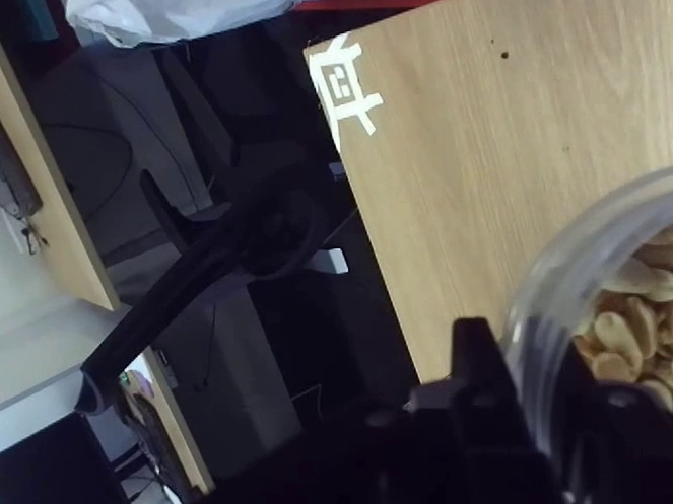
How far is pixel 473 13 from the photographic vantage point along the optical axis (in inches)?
23.52

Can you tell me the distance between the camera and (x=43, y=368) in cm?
234.2

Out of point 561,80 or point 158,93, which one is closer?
point 561,80

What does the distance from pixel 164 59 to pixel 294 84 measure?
0.303 meters

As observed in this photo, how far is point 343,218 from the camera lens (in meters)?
1.843

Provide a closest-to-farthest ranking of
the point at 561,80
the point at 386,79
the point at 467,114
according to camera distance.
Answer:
the point at 561,80
the point at 467,114
the point at 386,79

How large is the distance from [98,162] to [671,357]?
2.790 meters

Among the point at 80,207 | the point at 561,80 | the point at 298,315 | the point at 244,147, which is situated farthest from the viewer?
the point at 298,315

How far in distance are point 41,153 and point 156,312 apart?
957 millimetres

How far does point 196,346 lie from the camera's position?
3551 millimetres

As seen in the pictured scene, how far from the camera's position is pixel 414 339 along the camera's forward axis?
0.906 m

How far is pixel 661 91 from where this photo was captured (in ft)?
1.602

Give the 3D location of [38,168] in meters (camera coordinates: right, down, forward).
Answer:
(-0.897, -0.250, 2.326)

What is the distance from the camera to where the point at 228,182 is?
171.1 centimetres

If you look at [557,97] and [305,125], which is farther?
[305,125]

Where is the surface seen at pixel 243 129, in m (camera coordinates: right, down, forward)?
(-0.195, -0.259, 1.602)

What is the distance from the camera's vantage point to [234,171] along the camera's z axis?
1.629 m

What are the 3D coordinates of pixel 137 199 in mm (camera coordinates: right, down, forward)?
(-717, -189, 2762)

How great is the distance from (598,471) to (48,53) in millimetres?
2449

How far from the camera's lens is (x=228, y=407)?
3638 mm

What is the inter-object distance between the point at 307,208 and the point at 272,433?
2.297 m

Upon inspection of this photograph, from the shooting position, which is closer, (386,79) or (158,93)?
(386,79)

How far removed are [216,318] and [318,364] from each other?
21.48 inches
